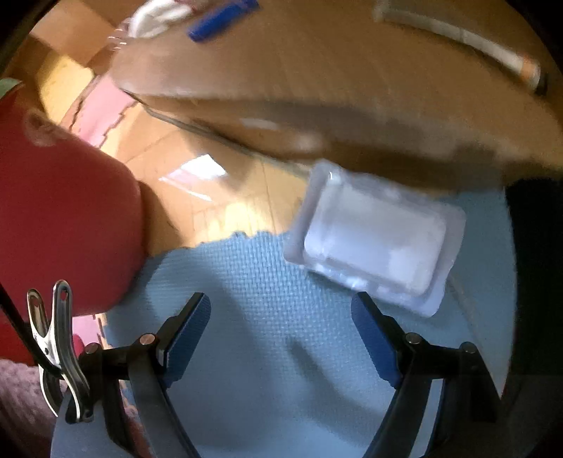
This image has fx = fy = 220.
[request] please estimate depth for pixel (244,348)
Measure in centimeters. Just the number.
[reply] 18.7
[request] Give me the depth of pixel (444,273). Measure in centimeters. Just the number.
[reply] 11.2
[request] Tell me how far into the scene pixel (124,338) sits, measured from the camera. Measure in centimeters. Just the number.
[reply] 23.2
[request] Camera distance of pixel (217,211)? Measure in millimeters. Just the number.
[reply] 211
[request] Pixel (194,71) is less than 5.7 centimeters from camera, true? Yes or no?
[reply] No.
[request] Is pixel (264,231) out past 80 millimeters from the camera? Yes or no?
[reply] Yes.
